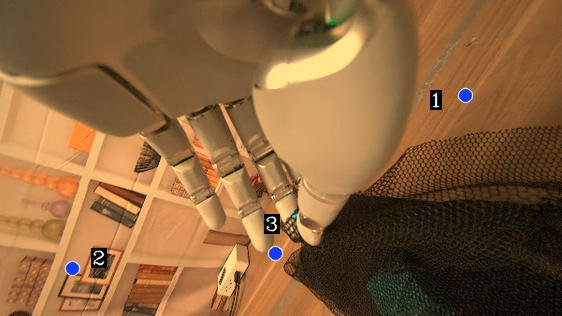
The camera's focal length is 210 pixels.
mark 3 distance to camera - 56.8 cm
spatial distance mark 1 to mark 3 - 50.3 cm
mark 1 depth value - 29.4 cm
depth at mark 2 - 56.4 cm
